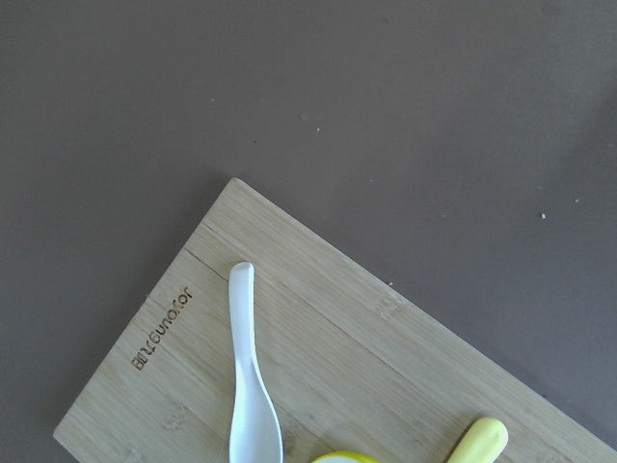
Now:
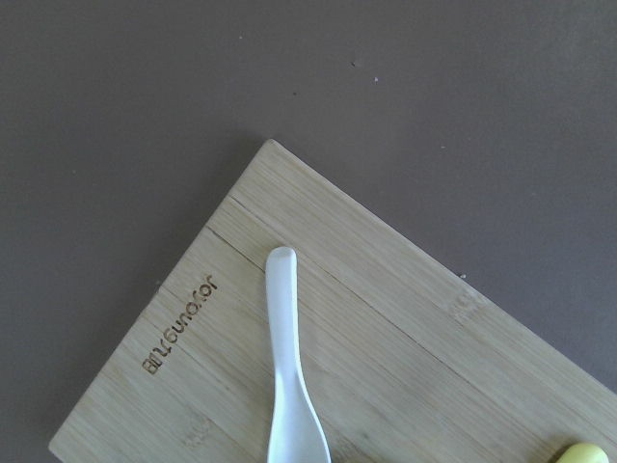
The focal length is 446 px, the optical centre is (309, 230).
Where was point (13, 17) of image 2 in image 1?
[35, 86]
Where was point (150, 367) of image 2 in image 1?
[138, 363]
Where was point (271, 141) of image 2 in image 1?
[234, 179]
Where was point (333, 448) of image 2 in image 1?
[285, 428]
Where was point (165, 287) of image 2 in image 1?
[150, 298]
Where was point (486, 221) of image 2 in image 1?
[407, 238]
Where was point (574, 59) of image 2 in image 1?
[470, 109]
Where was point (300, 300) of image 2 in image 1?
[258, 305]
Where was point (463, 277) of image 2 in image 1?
[390, 284]
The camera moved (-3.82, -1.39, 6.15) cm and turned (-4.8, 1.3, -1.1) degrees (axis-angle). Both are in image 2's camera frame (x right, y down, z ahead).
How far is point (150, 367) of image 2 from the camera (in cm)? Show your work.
Same point in image 1: (138, 363)
Lens distortion: small
Corrected for the turn = (138, 363) rotated by (4.8, -1.3, 1.1) degrees = (128, 321)
Disparity in y = 321 - 367 = -46 px
Pixels from centre = 321 - 230 = 91 px
Depth = (focal length × move down - pixels from centre × move ahead) / disparity = (446 × (-1.39) - 91 × 6.15) / (-46) = (-619.94 - 559.65) / (-46) = -1179.59 / (-46) = 25.6 cm
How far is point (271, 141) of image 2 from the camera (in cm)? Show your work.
Same point in image 1: (234, 179)
Lens distortion: small
Corrected for the turn = (234, 179) rotated by (4.8, -1.3, 1.1) degrees = (224, 139)
Disparity in x = 224 - 271 = -47 px
Pixels from centre = 224 - 309 = -85 px
Depth = (focal length × move right - pixels from centre × move ahead) / disparity = (446 × (-3.82) - (-85) × 6.15) / (-47) = (-1703.72 - (-522.75)) / (-47) = -1180.97 / (-47) = 25.1 cm
